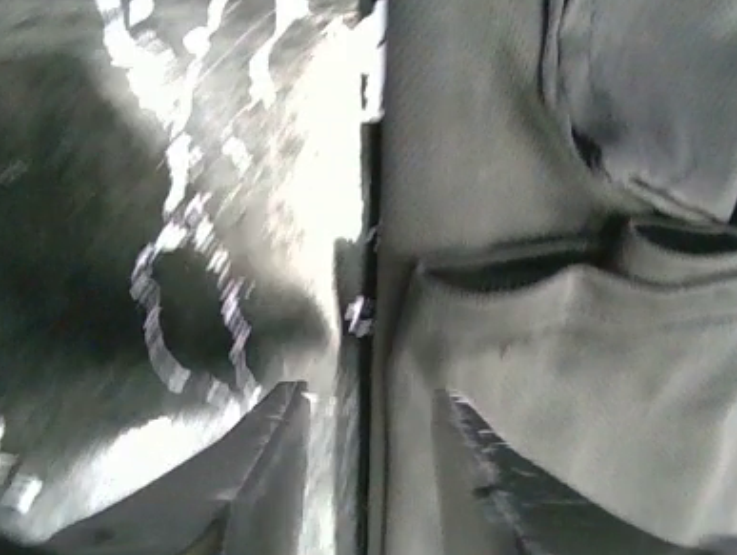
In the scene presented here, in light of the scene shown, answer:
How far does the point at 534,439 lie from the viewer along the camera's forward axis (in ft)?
0.61

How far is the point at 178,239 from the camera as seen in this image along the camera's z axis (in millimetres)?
135

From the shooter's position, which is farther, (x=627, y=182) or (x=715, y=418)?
(x=715, y=418)

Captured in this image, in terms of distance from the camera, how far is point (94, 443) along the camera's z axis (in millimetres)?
138

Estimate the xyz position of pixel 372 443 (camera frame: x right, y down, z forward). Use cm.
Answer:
(0.1, 3.9, 17.5)

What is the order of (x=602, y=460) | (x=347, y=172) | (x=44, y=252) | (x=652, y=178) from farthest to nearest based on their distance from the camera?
(x=602, y=460) > (x=652, y=178) > (x=347, y=172) > (x=44, y=252)

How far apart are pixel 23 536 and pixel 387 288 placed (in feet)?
0.28

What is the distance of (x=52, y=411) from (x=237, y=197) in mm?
51

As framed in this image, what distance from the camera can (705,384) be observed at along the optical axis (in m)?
0.21

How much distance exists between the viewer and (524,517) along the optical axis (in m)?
0.08

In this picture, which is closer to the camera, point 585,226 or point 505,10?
point 505,10

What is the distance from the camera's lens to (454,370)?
0.17m

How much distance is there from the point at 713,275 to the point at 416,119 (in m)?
0.09

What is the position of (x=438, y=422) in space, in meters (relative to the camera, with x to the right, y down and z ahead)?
(0.015, 0.030, 0.154)

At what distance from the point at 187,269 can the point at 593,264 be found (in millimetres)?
98

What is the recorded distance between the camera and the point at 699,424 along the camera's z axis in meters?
0.21

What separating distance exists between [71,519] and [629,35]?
0.16 metres

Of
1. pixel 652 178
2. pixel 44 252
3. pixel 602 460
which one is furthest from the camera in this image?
pixel 602 460

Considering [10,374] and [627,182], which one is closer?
[10,374]

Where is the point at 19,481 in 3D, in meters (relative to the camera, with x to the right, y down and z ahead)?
(-0.063, 0.037, 0.133)

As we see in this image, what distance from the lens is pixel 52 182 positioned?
121 mm

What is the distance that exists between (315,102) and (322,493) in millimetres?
88

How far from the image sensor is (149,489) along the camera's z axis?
0.09 metres
